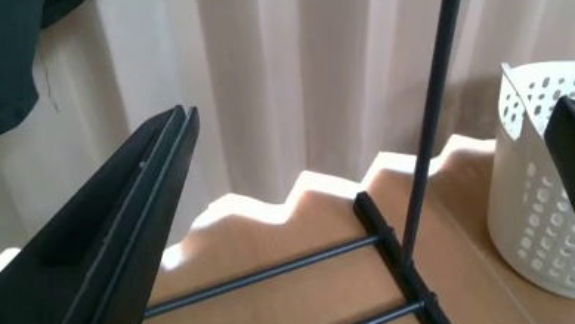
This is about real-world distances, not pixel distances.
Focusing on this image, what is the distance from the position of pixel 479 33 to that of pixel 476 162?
0.34 m

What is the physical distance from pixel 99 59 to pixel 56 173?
256 mm

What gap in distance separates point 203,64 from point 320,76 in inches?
8.83

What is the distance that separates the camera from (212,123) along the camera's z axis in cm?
92.0

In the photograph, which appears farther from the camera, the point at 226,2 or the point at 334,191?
the point at 334,191

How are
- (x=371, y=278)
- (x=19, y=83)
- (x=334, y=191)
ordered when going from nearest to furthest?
(x=19, y=83)
(x=371, y=278)
(x=334, y=191)

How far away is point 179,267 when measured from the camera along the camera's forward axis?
3.211ft

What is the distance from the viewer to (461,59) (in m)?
0.99

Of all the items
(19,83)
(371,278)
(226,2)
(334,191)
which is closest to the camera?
(19,83)

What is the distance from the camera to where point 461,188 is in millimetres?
1105

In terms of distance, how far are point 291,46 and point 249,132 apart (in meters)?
0.18

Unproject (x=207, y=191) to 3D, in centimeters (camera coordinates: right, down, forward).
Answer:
(-16.1, 5.8, 101.4)

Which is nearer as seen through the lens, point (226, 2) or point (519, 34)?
point (226, 2)

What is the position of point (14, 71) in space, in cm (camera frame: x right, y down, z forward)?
(-18.9, -6.3, 35.3)

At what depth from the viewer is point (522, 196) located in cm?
79.4

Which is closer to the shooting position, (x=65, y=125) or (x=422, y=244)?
(x=65, y=125)

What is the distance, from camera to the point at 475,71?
106.1 centimetres

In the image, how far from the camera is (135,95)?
2.420 ft

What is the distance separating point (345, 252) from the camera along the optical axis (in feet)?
3.22

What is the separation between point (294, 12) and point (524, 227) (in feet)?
1.81

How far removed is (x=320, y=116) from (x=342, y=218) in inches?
9.01

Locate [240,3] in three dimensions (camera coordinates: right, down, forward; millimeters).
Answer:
(-71, -241, 735)

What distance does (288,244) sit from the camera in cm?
100.7
